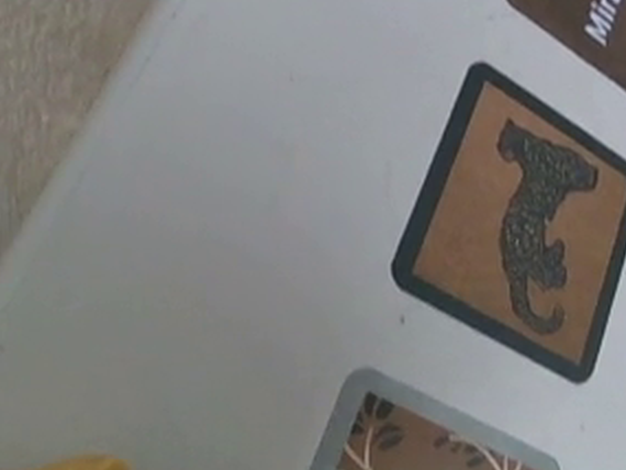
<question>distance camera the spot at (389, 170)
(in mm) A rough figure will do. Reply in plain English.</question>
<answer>The spot at (389, 170) appears at a camera distance of 122 mm.</answer>
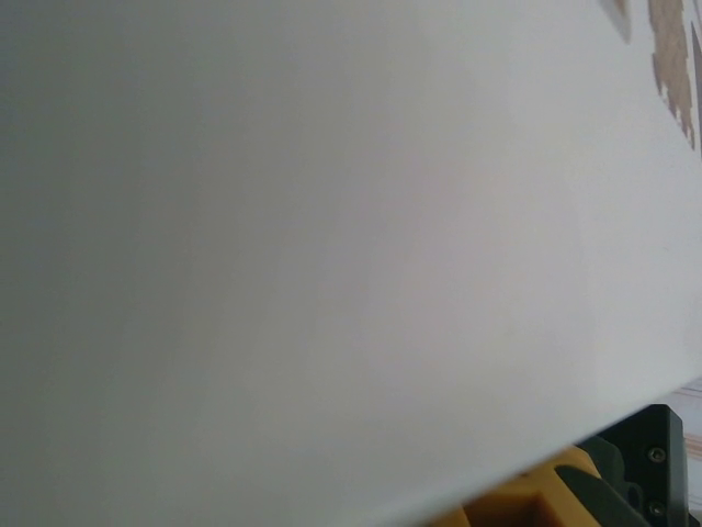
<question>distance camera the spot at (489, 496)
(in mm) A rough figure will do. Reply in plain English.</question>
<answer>The spot at (489, 496) appears at a camera distance of 54 mm.</answer>
